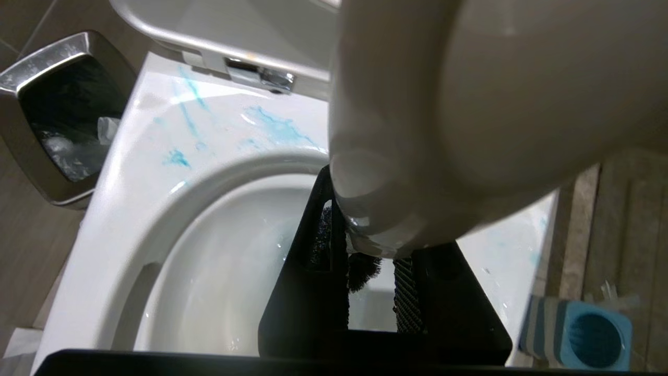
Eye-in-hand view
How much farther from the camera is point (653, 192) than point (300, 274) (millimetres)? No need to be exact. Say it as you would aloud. Six hundred twenty-eight millimetres
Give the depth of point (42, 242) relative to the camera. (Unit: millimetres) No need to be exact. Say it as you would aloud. Six hundred eleven millimetres
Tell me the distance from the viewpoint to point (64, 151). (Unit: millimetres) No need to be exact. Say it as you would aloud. Four hundred fifty-one millimetres
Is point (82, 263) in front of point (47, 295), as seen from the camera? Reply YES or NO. YES
